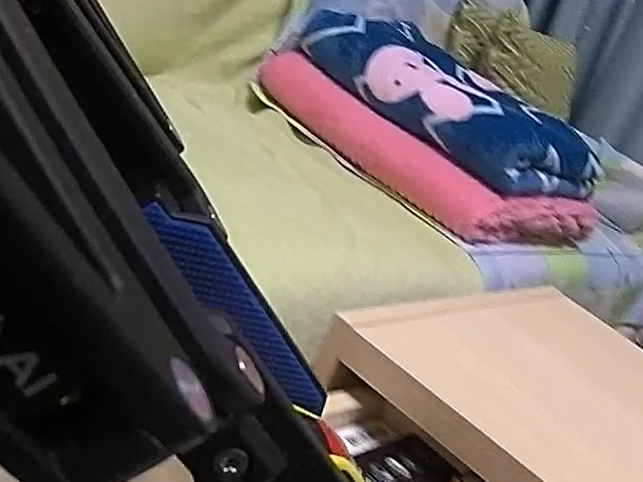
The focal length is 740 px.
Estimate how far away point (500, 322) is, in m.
0.572
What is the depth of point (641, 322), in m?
1.595
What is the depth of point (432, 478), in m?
0.429
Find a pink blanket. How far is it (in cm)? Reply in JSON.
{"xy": [397, 160], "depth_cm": 106.1}
